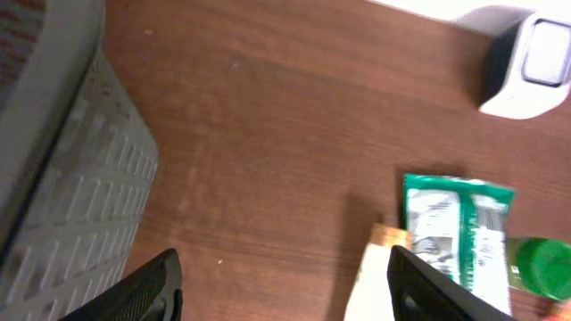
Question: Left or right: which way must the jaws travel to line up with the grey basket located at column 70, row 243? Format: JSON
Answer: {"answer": "left"}

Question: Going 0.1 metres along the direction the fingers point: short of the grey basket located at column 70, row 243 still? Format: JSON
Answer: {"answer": false}

